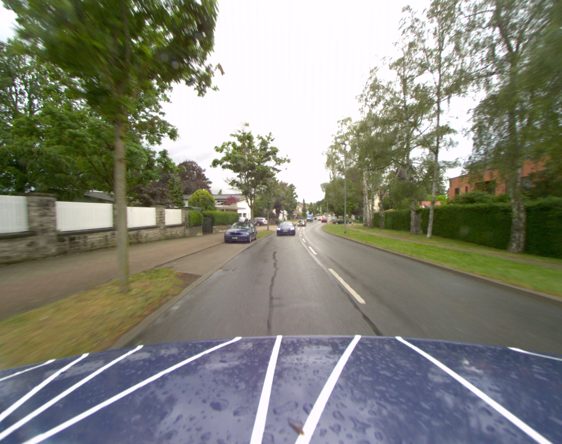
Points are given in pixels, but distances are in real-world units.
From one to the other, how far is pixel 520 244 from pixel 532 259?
110 centimetres

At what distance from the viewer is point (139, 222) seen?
40.7 feet

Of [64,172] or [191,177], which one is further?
[191,177]

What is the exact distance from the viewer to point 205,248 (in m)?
12.8

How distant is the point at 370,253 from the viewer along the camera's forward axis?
10.8m

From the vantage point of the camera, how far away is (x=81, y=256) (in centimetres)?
863

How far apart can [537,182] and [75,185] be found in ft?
130

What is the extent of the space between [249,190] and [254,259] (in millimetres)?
10652

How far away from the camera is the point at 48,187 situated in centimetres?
2112

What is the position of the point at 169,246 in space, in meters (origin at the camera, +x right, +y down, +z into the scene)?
(-5.94, 1.33, 12.36)

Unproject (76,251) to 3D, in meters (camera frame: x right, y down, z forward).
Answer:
(-7.44, 1.06, 8.38)

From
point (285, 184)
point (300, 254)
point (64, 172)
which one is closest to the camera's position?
point (300, 254)

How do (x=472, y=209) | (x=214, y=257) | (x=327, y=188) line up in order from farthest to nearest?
(x=327, y=188), (x=472, y=209), (x=214, y=257)

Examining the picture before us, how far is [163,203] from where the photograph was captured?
16679mm

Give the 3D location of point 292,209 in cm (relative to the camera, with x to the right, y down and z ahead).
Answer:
(271, -299, 5559)

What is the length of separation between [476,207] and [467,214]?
1.10 m

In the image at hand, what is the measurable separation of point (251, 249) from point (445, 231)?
16.1 m

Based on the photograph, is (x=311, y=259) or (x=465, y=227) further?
(x=465, y=227)

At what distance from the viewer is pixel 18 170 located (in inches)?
918

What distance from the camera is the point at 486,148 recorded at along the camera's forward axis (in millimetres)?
10919

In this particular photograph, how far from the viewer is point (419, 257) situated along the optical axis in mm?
8655

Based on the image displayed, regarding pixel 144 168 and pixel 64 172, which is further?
pixel 64 172

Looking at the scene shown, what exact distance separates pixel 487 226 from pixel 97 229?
2151 cm
